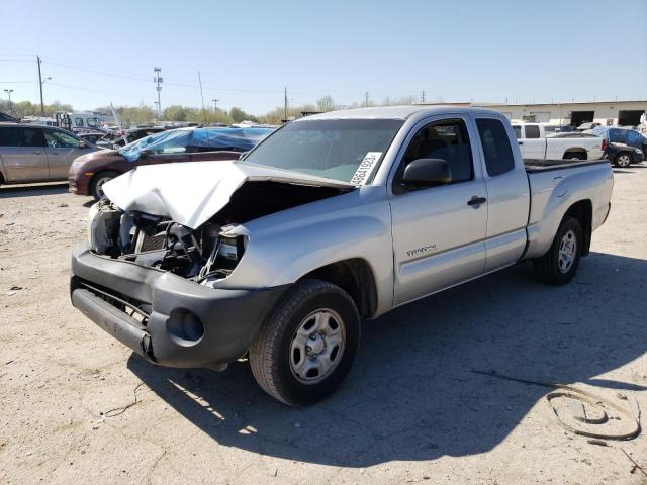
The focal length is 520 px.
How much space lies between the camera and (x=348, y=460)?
284 cm

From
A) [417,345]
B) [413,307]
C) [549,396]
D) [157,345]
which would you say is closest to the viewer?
[157,345]

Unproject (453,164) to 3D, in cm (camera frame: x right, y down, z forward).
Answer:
(109, -65, 436)

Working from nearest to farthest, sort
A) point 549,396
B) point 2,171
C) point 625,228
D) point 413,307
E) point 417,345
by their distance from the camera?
point 549,396, point 417,345, point 413,307, point 625,228, point 2,171

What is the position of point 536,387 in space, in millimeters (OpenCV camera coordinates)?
(1468, 1001, 3600)

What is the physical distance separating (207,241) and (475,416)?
2021 mm

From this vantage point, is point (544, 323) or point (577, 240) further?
point (577, 240)

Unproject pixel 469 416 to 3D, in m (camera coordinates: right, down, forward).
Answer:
(0.91, 1.09, 3.25)

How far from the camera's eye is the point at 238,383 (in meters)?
3.69

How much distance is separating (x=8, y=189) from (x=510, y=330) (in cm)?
1450

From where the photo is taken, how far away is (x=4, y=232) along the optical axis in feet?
27.8

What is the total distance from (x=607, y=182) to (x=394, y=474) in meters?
4.92

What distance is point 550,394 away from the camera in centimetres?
350

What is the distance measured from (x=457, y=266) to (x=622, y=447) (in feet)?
5.68

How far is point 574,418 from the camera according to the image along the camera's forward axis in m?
3.21

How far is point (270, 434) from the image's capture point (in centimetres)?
308

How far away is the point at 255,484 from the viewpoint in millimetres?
2650

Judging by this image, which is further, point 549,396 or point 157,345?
point 549,396

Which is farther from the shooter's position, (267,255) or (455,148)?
(455,148)

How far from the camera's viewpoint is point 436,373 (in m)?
3.83

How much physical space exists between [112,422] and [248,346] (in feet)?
3.34

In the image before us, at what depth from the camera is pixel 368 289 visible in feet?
12.0

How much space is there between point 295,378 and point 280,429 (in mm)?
312
